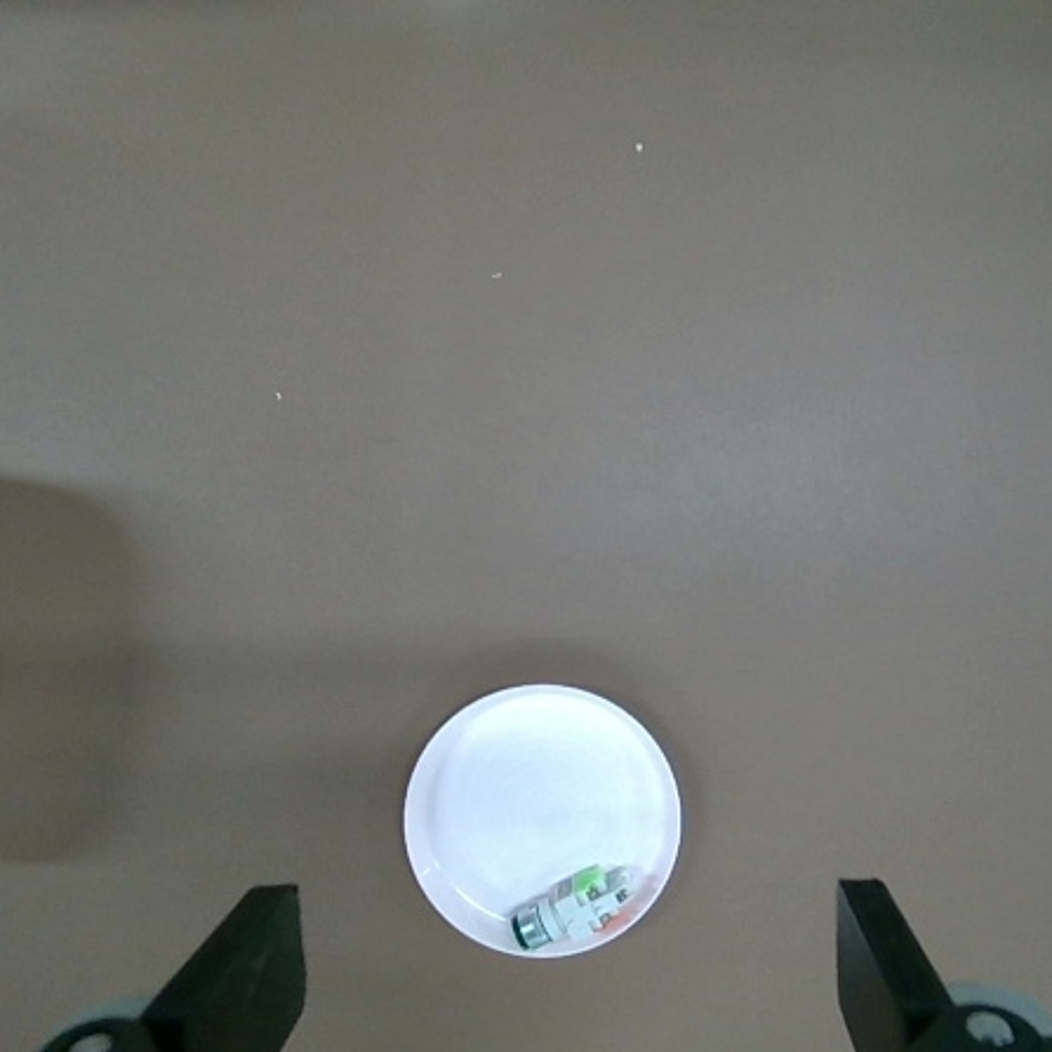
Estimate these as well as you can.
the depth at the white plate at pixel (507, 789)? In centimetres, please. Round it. Around 62 centimetres
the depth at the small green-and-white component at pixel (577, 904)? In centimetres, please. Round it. Around 60 centimetres
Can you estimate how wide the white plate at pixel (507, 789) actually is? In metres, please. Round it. Around 0.19 metres
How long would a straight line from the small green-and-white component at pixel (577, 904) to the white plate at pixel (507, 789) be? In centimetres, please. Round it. Around 9 centimetres
